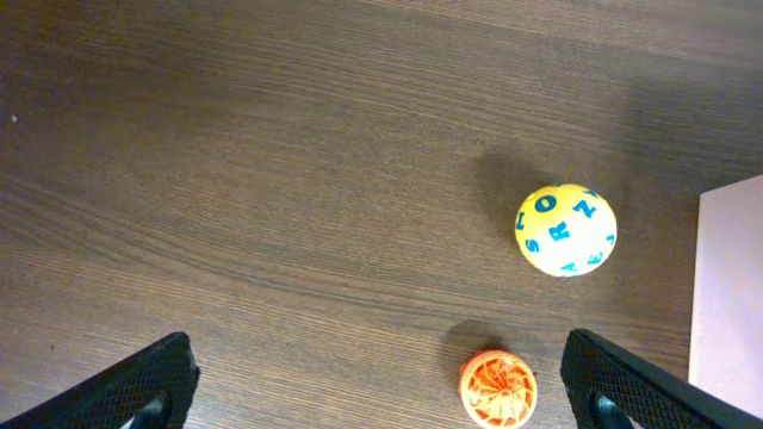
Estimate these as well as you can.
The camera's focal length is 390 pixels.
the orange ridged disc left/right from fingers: Right: 8.0 cm
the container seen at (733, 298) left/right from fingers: Right: 23.8 cm
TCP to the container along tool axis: 13.8 cm
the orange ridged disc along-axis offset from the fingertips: 11.2 cm
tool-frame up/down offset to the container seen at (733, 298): Down: 9.2 cm
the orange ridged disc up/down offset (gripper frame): Down: 15.0 cm
